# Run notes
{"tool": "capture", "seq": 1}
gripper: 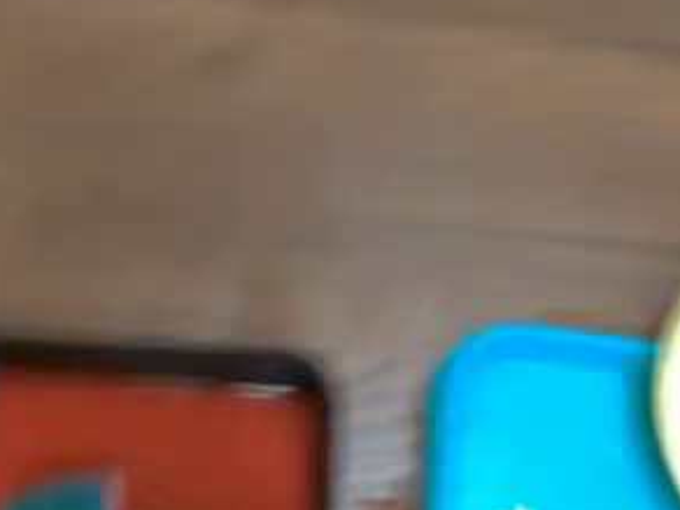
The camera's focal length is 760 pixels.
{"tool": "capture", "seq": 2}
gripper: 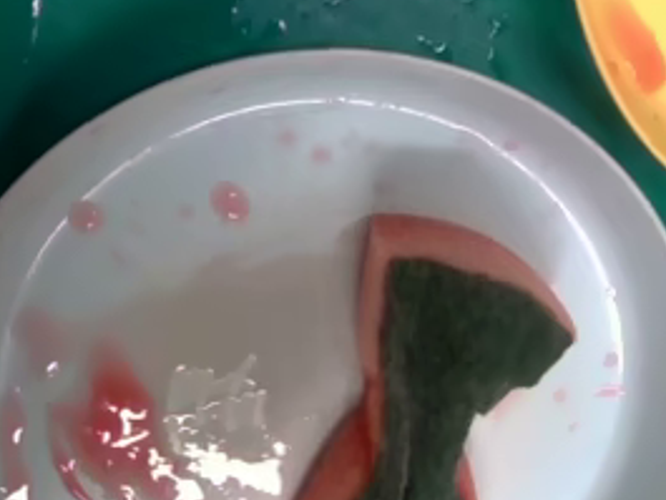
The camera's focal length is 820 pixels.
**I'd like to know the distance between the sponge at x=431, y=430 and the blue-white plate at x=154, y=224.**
7.9 cm

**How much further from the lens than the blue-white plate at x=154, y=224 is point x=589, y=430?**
3.3 cm

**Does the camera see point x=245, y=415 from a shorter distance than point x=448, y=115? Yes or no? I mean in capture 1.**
Yes

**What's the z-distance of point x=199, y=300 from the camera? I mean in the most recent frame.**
20.0 cm

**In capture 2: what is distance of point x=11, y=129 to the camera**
18.0 cm

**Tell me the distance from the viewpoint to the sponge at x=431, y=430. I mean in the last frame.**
18.5 cm

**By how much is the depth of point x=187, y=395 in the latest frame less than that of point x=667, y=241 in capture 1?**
25.3 cm

